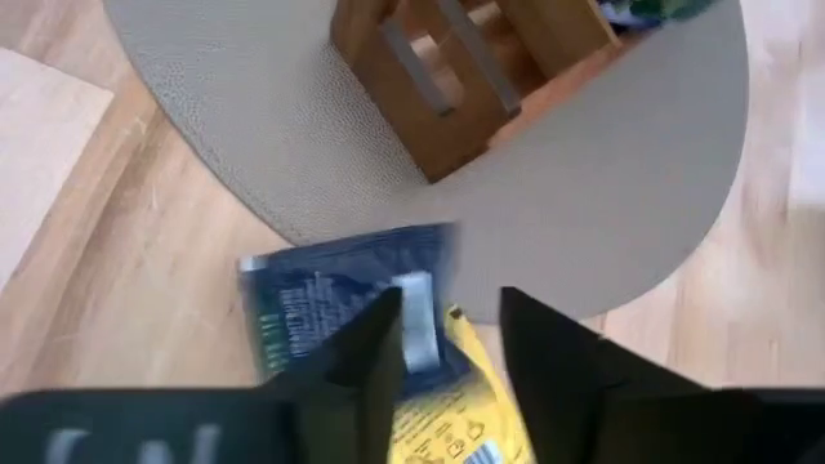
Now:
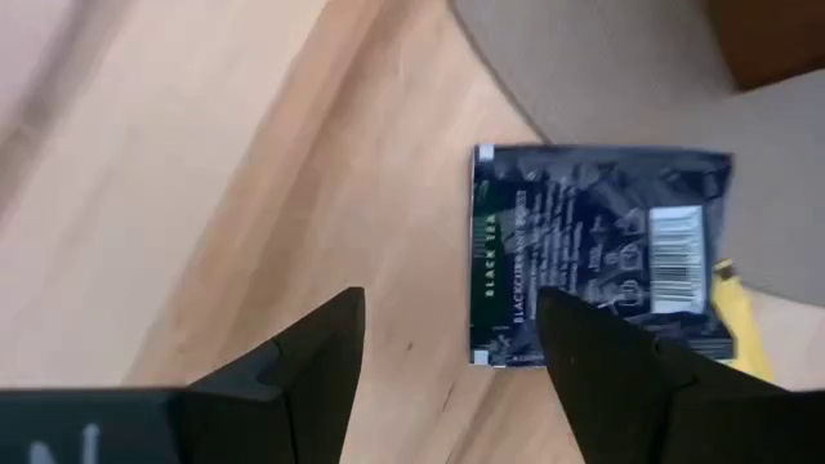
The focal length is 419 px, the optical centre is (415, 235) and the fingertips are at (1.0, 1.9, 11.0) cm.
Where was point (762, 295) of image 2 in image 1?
[482, 326]
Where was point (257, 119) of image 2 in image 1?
[13, 261]
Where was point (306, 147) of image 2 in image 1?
[66, 277]
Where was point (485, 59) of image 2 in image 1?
[226, 185]
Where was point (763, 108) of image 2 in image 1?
[452, 190]
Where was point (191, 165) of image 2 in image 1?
out of view
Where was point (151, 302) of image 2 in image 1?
out of view
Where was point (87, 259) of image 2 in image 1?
out of view
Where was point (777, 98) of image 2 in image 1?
[459, 184]
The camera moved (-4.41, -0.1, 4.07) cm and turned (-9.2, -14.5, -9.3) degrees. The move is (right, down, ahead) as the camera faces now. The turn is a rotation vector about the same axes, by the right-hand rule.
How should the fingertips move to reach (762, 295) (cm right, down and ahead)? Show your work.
Match in image 1: (482, 326)
Lens distortion: small
Without the rotation = (482, 326) rotated by (9.2, 14.5, 9.3) degrees = (583, 280)
Disparity in x = 583 − 762 = -179 px
Pixels from centre = 583 − 415 = 168 px
Depth = (focal length × move right − pixels from centre × move ahead) / disparity = (419 × (-4.41) − 168 × 4.07) / (-179) = (-1847.79 − 683.76) / (-179) = -2531.55 / (-179) = 14.1 cm
Right of the camera = (x − centre x) × depth / focal length = (762 − 415) × 14.1 / 419 = 11.7 cm
Down from the camera = (y − centre y) × depth / focal length = (295 − 235) × 14.1 / 419 = 2.0 cm
Offset = (right, down, depth) − fingertips = (11.7, 2.0, 14.1) − (1.0, 1.9, 11.0) = (10.7, 0.1, 3.1) cm
Between the fingers? no
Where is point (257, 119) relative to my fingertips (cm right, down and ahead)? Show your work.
Match in image 1: (13, 261)
Lens distortion: small
Without the rotation = (13, 261) rotated by (9.2, 14.5, 9.3) degrees = (182, 148)
Disparity in x = 182 − 257 = -75 px
Pixels from centre = 182 − 415 = -233 px
Depth = (focal length × move right − pixels from centre × move ahead) / disparity = (419 × (-4.41) − (-233) × 4.07) / (-75) = (-1847.79 − (-948.31)) / (-75) = -899.48 / (-75) = 12.0 cm
Right of the camera = (x − centre x) × depth / focal length = (257 − 415) × 12.0 / 419 = -4.5 cm
Down from the camera = (y − centre y) × depth / focal length = (119 − 235) × 12.0 / 419 = -3.3 cm
Offset = (right, down, depth) − fingertips = (-4.5, -3.3, 12.0) − (1.0, 1.9, 11.0) = (-5.5, -5.2, 1.0) cm
Between the fingers? no
